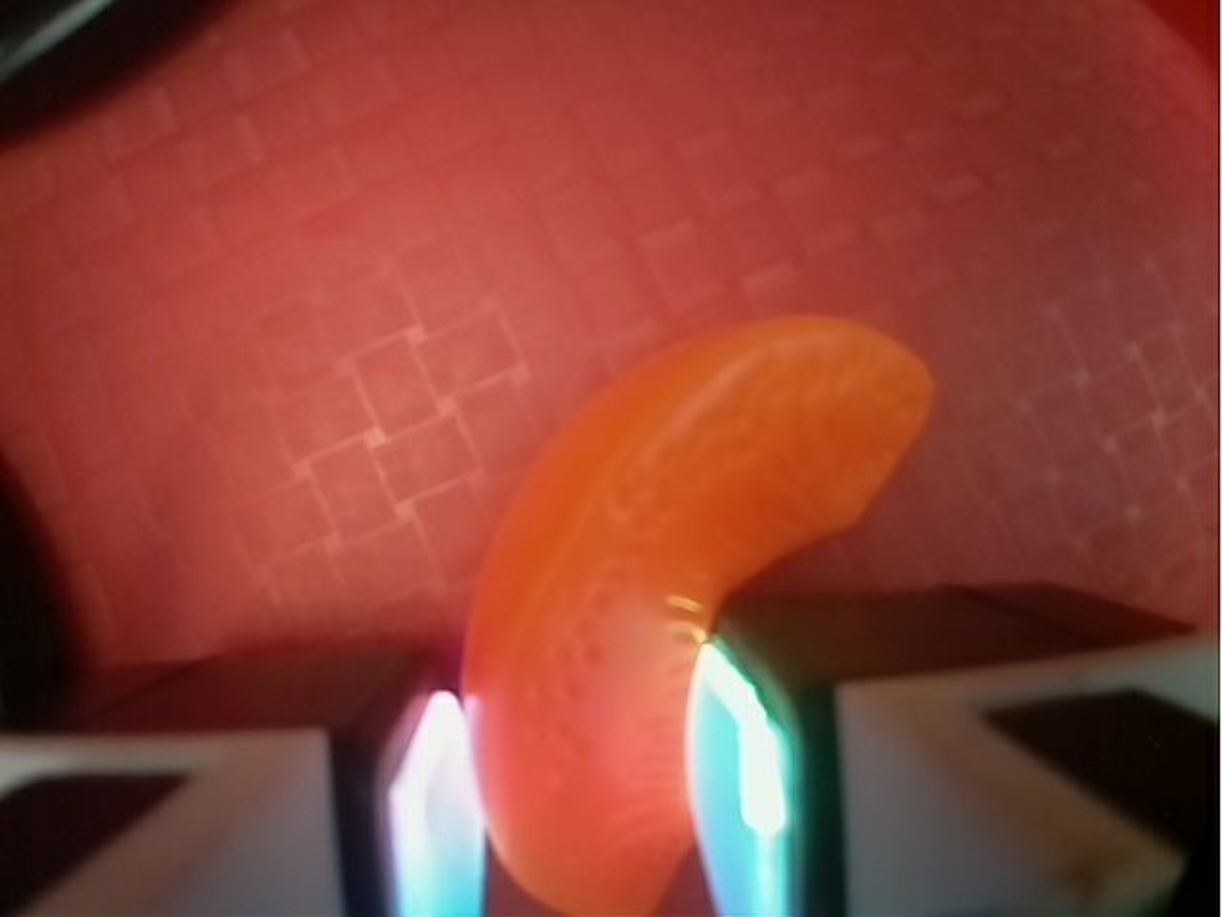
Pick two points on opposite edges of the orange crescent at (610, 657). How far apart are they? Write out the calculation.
Physical size: about 6.2 cm
Opposite edges: (500, 858), (797, 319)
Size in pixels = sqrt((797 - 500)^2 + (858 - 319)^2) = 615 px
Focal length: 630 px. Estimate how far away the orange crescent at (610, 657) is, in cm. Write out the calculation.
Depth = focal length * physical size / size in pixels = 630 * 6.2 / 615 = 6.4 cm
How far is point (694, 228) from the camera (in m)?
0.069
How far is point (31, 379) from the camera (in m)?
0.066
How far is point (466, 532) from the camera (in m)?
0.067
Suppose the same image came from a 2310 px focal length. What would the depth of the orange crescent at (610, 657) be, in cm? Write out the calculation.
Depth = focal length * physical size / size in pixels = 2310 * 6.2 / 615 = 23.3 cm
